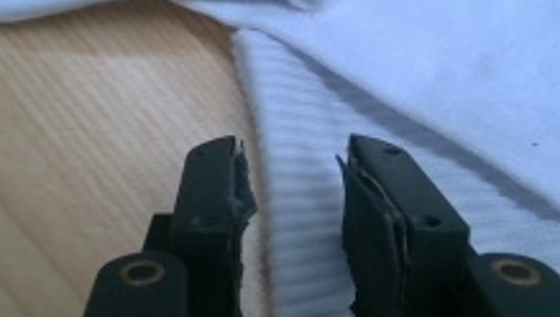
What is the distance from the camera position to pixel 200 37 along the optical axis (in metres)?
0.14

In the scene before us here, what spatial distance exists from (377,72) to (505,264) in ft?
0.19

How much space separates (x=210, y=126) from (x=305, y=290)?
0.05 m

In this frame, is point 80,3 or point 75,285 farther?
point 80,3

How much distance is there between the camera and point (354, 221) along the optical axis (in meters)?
0.09

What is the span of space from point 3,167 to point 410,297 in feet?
0.31

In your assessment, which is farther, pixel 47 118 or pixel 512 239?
pixel 47 118

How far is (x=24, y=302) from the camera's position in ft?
0.37

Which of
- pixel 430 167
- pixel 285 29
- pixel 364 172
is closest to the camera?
pixel 364 172

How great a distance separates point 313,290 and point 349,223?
0.02 meters

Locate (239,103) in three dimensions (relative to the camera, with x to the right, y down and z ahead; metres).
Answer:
(-0.010, -0.013, 0.134)

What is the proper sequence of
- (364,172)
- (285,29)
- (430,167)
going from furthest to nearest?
(285,29)
(430,167)
(364,172)

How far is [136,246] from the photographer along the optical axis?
0.12 meters

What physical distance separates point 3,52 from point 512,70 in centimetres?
12.1

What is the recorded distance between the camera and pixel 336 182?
0.11 meters

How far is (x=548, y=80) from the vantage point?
12.4 centimetres

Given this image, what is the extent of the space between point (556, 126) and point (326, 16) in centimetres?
5.8

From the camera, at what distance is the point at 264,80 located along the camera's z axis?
0.403ft

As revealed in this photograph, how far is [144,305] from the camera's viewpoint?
0.06 m

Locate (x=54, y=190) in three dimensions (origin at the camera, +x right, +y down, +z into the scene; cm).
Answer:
(-5.1, 0.7, 12.2)

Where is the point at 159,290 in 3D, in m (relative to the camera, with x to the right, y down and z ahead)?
(-0.014, 0.016, 0.065)

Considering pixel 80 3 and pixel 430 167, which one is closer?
pixel 430 167

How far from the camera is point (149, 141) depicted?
0.420 ft
